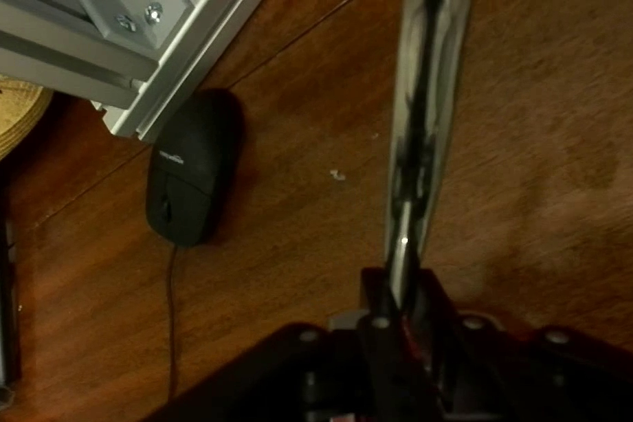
Input: How wide is the black mouse at pixel (x=194, y=159) from the gripper's point of view? I need it in centimetres. Roughly is fine.
Output: Around 5 centimetres, I'd say.
Input: Please estimate how far the black mouse at pixel (x=194, y=159) lies from the metal stand at pixel (x=121, y=52). I need it in centimetres. Roughly is fine.
Output: ~7 centimetres
Input: What's the range from the camera to the metal stand at pixel (x=121, y=52)? I need it in centimetres. Roughly is fine.
Output: Close to 29 centimetres.
